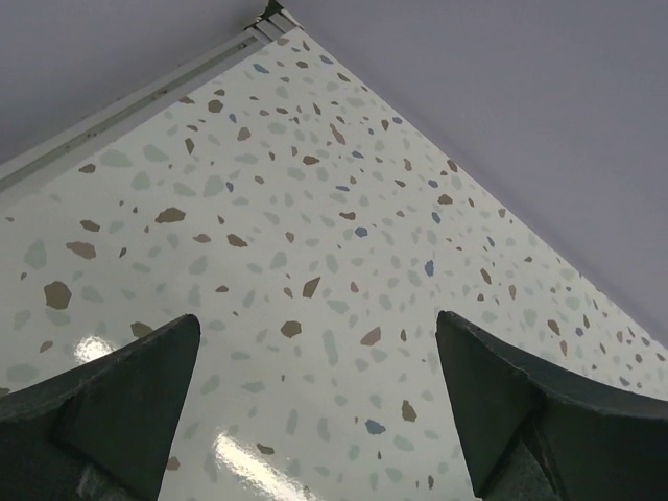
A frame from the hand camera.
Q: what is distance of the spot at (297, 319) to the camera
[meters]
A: It's about 0.355 m away.
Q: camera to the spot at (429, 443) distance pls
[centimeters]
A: It's about 36.1 cm away.
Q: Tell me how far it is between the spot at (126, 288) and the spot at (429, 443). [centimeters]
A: Roughly 28.5 cm in a straight line.
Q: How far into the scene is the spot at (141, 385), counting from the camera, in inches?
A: Looks like 4.1 in.
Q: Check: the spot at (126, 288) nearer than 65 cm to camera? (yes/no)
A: yes
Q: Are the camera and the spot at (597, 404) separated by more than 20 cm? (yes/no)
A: no
